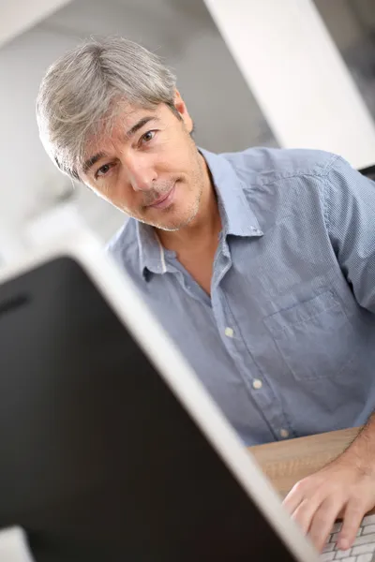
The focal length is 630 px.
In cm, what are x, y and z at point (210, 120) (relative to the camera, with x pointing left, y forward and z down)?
(-10, 264, -68)

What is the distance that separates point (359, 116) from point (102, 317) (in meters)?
2.33

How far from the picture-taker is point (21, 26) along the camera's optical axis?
2863 millimetres

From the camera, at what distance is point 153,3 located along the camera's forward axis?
2.66 meters

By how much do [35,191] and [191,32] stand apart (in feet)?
3.52

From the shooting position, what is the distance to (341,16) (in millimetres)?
2461

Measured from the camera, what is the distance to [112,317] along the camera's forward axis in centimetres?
42

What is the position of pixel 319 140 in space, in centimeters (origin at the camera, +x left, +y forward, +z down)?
(-54, 258, -58)

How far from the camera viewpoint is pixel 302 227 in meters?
1.23

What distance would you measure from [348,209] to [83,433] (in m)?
0.83

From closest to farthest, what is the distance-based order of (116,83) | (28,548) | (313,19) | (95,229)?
(28,548) → (116,83) → (313,19) → (95,229)

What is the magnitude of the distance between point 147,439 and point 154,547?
11 cm

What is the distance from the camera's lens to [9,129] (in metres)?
3.03

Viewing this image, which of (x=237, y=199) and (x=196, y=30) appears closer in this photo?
(x=237, y=199)

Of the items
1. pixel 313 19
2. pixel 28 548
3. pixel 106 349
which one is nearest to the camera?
pixel 106 349

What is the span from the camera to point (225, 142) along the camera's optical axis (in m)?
2.66

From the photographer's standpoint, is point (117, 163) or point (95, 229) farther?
point (95, 229)

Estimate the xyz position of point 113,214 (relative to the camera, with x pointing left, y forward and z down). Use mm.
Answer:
(344, 2926, -309)

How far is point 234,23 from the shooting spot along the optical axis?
257 centimetres

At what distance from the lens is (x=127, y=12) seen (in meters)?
2.71

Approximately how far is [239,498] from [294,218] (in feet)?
2.80

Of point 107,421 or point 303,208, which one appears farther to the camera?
point 303,208

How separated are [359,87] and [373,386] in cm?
159
